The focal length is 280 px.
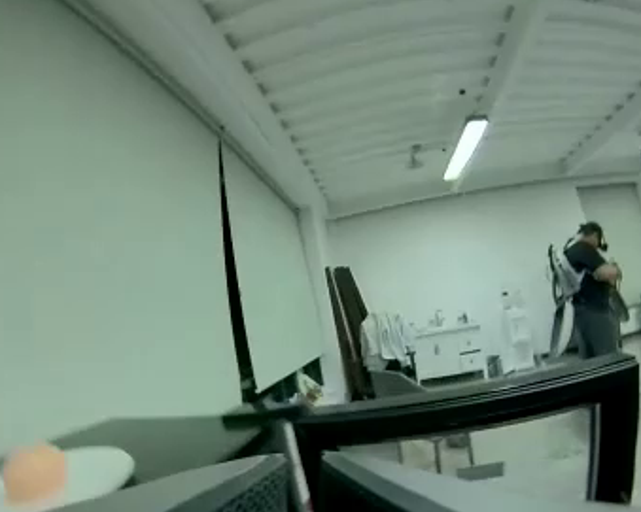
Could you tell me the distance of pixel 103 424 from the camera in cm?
35.3

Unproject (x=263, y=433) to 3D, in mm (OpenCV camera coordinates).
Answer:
(-60, 186, 258)

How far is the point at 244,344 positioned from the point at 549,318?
4366 mm

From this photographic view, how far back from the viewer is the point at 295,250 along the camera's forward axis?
10.436ft

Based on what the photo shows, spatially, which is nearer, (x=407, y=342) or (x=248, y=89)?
(x=248, y=89)

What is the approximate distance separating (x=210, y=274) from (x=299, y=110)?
5.529 ft

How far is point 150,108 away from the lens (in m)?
1.260

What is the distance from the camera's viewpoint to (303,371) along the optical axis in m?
2.889

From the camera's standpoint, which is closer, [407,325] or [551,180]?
[407,325]

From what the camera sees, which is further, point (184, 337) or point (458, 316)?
point (458, 316)

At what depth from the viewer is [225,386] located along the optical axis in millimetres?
1402

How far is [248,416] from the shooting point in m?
0.284

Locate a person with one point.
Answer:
(587, 288)

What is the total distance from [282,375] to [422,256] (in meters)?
2.952

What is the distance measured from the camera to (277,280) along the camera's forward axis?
95.27 inches

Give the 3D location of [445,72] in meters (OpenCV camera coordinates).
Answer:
(1.020, -1.547, 2.167)

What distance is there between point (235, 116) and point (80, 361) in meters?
1.783

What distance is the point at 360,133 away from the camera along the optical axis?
2.901 meters
